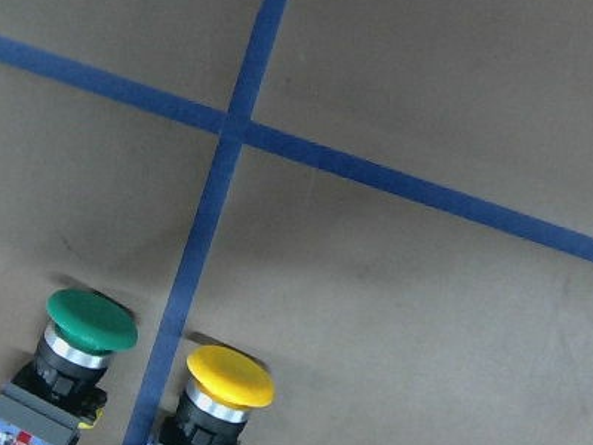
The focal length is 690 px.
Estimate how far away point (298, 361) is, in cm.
30.2
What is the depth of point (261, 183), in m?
0.29
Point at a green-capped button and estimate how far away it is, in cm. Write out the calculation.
Location: (94, 324)
Endpoints: (48, 301), (134, 344)
Size in pixels = √((134 − 48)² + (344 − 301)²) = 96 px
Real size ≈ 3.7 cm
Distance = focal length × real size ÷ size in pixels = 690 × 3.7 ÷ 96 = 26.6 cm
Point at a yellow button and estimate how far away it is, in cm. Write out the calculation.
Location: (226, 373)
Endpoints: (189, 357), (271, 398)
Size in pixels = √((271 − 189)² + (398 − 357)²) = 92 px
Real size ≈ 3.7 cm
Distance = focal length × real size ÷ size in pixels = 690 × 3.7 ÷ 92 = 27.8 cm
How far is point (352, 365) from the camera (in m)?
0.30
